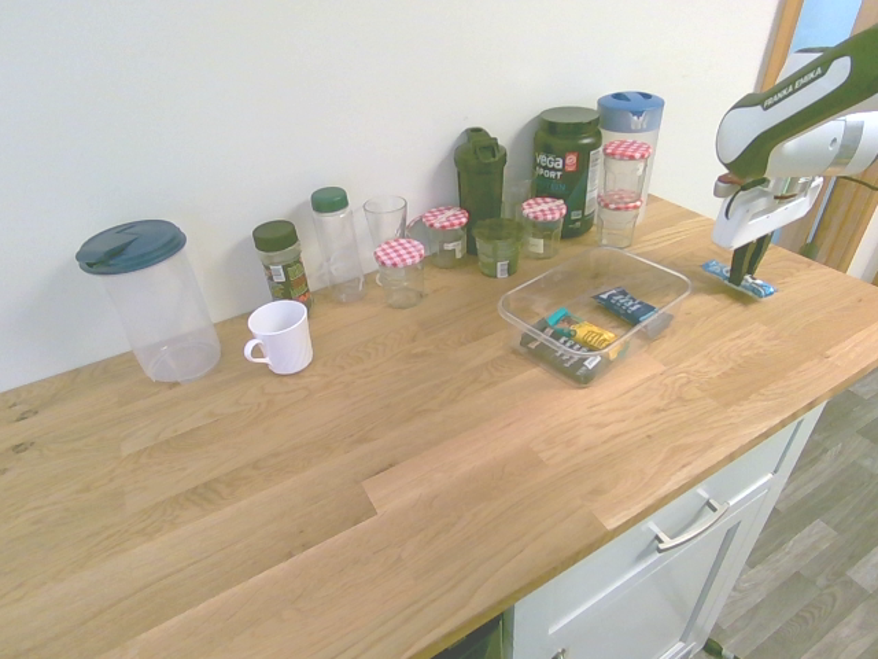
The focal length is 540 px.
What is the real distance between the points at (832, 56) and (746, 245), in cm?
35.8
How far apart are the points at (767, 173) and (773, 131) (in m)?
0.08
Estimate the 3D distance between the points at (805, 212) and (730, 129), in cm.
29.8
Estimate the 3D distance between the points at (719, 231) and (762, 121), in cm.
20.2
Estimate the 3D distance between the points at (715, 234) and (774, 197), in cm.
9.0
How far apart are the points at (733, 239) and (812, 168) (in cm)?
14.6
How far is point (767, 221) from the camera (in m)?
0.79
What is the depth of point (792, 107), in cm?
55.3
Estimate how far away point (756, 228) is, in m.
0.78
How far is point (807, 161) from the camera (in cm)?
62.4
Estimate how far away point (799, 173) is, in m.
0.65
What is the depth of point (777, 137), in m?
0.58
